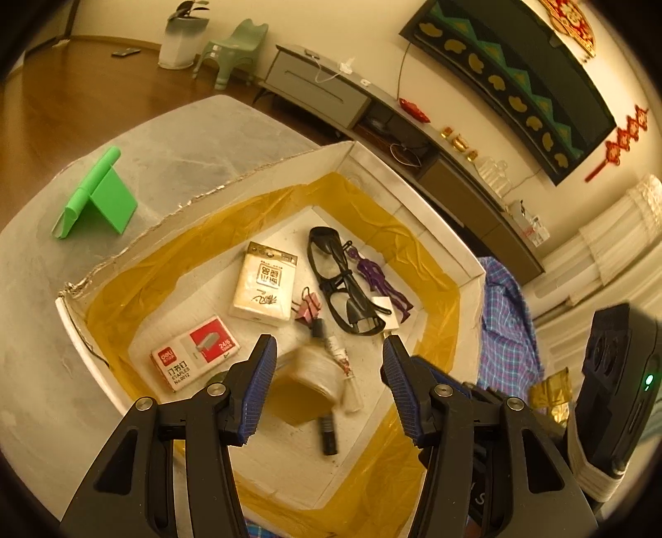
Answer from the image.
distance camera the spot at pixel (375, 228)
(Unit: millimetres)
318 mm
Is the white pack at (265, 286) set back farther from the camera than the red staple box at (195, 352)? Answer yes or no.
yes
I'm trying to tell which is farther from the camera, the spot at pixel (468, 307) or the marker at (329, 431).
the spot at pixel (468, 307)
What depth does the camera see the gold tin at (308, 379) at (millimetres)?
150 mm
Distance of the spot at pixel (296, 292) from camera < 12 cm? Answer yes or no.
no
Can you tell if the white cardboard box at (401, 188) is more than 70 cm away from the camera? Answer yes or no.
no
